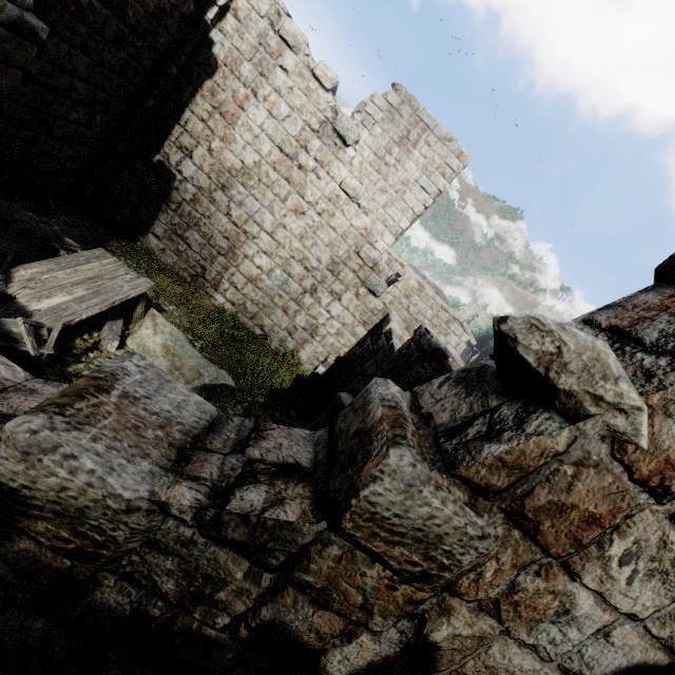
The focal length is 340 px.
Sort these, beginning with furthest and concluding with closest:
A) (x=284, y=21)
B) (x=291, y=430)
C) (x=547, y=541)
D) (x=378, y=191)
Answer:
(x=378, y=191), (x=284, y=21), (x=291, y=430), (x=547, y=541)

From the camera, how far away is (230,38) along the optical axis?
8.52 metres

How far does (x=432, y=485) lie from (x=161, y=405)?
143 centimetres

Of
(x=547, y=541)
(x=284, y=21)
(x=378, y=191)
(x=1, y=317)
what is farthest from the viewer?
(x=378, y=191)

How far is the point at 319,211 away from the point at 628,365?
364 inches

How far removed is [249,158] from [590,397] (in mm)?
10083

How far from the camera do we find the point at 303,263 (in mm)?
10164

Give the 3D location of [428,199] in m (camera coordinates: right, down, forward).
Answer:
(3.73, -5.62, 13.79)

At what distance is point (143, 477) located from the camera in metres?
1.46

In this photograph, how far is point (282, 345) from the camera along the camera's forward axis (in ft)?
36.0

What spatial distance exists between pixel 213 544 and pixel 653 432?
189 centimetres

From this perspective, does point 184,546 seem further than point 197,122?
No

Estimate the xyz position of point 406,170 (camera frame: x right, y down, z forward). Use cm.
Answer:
(281, -679, 1371)

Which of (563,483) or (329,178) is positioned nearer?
(563,483)

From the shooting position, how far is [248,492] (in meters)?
1.55

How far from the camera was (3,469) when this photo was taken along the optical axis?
1.30 metres

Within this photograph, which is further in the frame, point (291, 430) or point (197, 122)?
point (197, 122)

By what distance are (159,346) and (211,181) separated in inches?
213

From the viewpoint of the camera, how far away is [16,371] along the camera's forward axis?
1967 millimetres

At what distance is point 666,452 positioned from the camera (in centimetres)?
138

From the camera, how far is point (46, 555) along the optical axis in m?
1.49

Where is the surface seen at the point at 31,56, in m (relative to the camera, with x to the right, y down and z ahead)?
(-4.67, -4.28, 5.14)

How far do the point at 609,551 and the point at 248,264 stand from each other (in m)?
9.97
